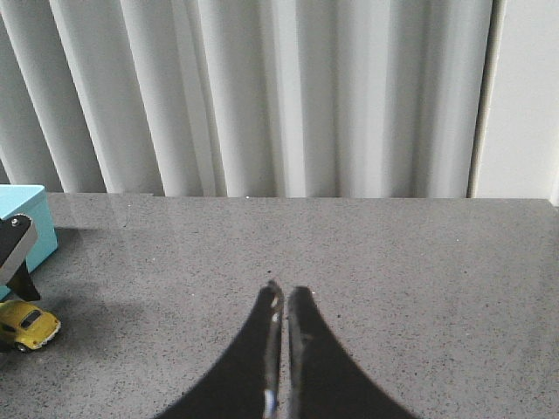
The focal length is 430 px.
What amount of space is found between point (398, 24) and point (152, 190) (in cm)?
52.3

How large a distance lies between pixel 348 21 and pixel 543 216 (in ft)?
1.328

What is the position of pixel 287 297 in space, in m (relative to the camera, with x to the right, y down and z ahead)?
(0.001, 0.024, 0.104)

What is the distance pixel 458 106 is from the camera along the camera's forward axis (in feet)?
2.092

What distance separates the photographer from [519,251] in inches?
22.35

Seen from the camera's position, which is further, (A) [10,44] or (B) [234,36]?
(A) [10,44]

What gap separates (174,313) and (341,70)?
43.0cm

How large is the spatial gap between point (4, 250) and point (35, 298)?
12.7 cm

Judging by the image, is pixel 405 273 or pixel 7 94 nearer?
pixel 405 273

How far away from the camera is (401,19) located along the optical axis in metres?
0.595

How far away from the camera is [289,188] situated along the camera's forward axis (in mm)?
763

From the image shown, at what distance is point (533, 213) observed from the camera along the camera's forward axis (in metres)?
0.642

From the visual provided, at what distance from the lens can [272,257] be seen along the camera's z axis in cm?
60.6

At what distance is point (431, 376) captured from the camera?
41.7 centimetres

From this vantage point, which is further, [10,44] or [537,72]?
[10,44]

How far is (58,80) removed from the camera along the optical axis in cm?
72.5

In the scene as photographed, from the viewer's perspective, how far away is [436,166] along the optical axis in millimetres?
699

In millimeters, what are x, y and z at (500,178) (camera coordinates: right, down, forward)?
(340, -34, 675)

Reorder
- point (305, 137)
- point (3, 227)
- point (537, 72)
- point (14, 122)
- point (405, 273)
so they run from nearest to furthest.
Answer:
point (3, 227) → point (405, 273) → point (537, 72) → point (305, 137) → point (14, 122)

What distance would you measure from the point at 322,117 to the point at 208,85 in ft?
0.645

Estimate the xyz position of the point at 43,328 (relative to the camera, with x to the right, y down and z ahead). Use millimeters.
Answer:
(-269, 144, 485)

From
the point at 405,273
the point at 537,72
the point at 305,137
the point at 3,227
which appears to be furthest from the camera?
the point at 305,137

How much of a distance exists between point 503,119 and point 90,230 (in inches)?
26.40
